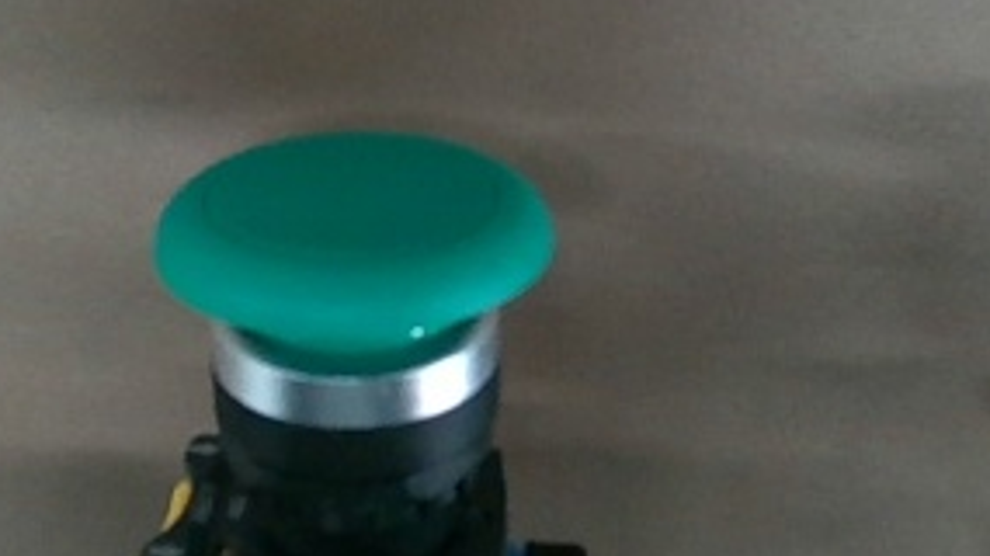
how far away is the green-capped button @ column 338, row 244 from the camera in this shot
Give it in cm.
12.8 cm.
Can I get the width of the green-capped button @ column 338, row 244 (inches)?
1.5 in.
